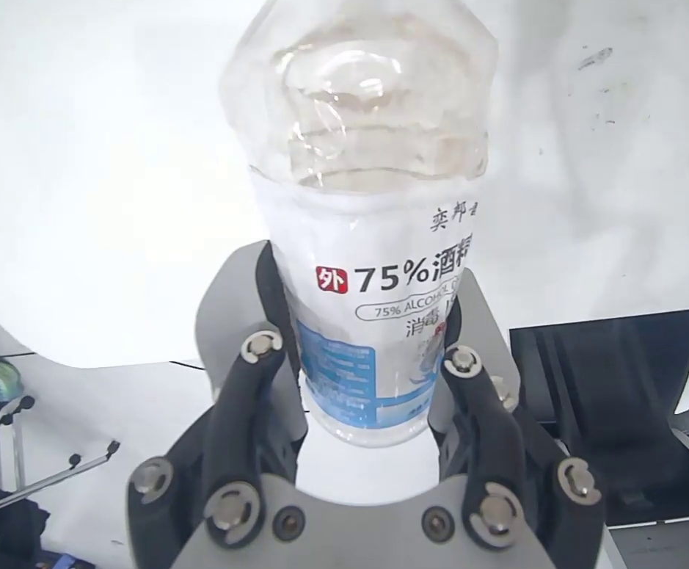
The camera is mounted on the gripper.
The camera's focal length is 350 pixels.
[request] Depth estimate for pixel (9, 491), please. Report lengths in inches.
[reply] The depth is 60.7 inches.
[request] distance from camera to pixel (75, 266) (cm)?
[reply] Pixel (75, 266) sits about 22.8 centimetres away.
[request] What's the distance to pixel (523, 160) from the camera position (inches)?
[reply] About 6.0 inches.
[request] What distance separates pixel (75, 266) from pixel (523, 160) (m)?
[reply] 0.269 metres
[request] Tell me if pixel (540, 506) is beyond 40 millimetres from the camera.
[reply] Yes.
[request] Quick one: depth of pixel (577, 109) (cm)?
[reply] About 13.7 centimetres.
